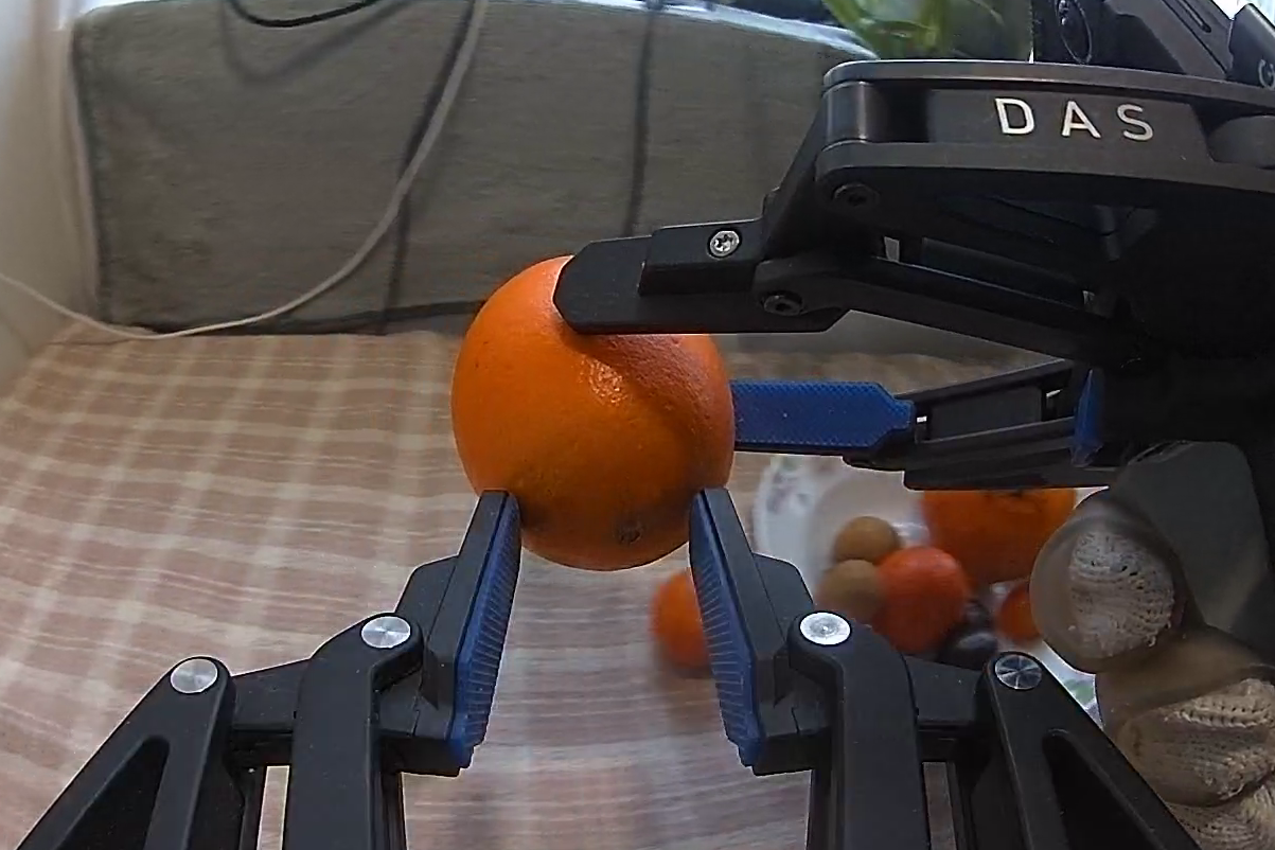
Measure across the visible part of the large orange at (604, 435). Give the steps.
True size: about 5.6 cm
Endpoints: (459, 354), (698, 488)
Size in pixels = sqrt((698 - 459)^2 + (488 - 354)^2) = 274 px
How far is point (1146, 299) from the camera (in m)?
0.067
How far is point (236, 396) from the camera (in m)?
0.300
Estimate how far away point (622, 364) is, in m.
0.121
